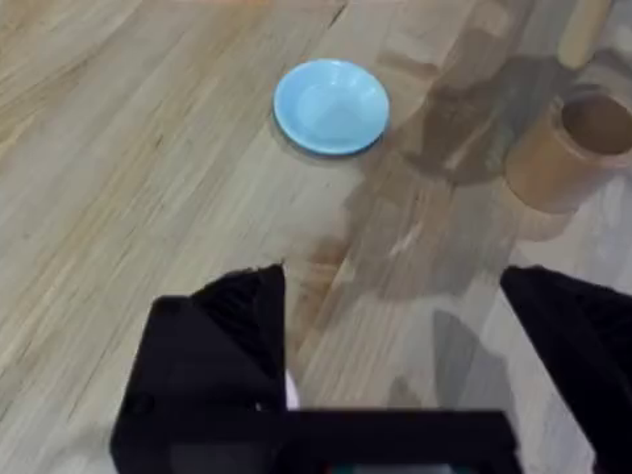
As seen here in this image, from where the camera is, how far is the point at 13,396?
0.807 ft

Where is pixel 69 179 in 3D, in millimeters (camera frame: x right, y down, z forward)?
(-159, -37, 300)

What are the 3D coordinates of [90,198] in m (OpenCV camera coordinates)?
(-0.144, -0.025, 0.297)

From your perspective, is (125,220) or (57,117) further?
(57,117)

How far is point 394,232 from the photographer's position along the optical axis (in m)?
0.310

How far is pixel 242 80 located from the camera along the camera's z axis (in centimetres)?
34.6

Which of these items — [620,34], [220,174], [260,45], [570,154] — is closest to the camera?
[570,154]

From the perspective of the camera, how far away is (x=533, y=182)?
12.34 inches

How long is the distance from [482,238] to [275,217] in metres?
0.133

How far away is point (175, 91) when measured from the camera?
1.105 feet

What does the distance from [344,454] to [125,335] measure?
212 millimetres

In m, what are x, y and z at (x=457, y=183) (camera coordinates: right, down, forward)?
(0.095, -0.036, 0.330)

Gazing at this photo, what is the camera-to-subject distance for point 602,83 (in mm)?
379

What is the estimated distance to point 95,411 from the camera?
0.248 m

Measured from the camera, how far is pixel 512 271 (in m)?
0.222

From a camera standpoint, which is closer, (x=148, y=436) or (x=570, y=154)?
(x=148, y=436)

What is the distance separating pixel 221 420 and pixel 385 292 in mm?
205

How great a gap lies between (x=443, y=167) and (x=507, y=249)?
0.068m

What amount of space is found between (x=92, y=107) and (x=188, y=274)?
0.143 meters

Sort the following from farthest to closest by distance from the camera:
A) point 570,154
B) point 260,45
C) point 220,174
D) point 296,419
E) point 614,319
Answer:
point 260,45, point 220,174, point 570,154, point 614,319, point 296,419

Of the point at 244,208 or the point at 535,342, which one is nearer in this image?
the point at 535,342

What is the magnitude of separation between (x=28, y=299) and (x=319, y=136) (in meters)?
0.207

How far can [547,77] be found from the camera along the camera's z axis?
376 millimetres
